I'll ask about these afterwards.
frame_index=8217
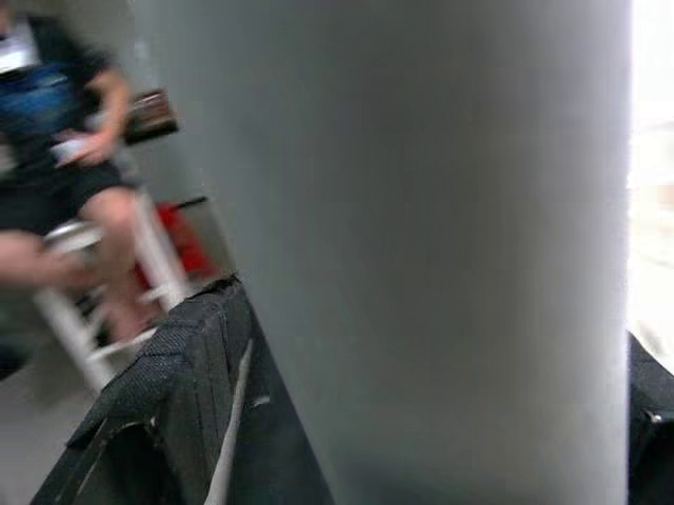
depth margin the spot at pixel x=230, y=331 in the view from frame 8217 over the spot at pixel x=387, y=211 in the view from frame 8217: 4 cm
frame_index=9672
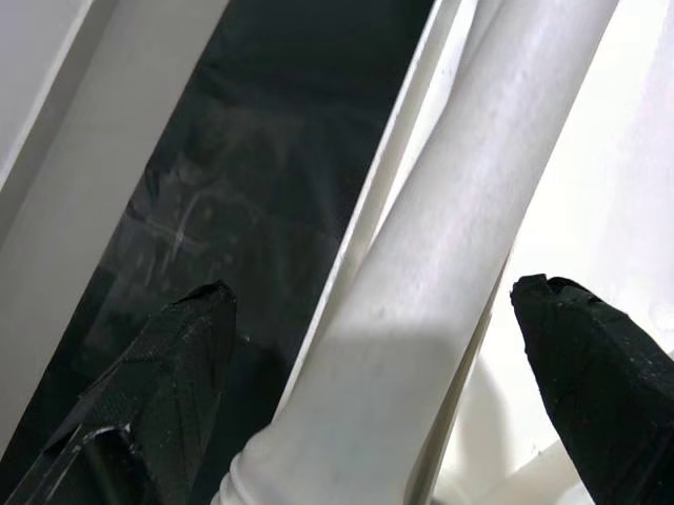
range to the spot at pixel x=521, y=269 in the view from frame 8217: 4 cm
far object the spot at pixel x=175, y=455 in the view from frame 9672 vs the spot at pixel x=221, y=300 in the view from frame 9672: the spot at pixel x=221, y=300 in the view from frame 9672
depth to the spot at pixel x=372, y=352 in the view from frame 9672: 11 cm
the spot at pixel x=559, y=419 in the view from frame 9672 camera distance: 8 cm
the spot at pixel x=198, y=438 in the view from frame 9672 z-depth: 8 cm
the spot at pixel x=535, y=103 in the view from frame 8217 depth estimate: 4 cm
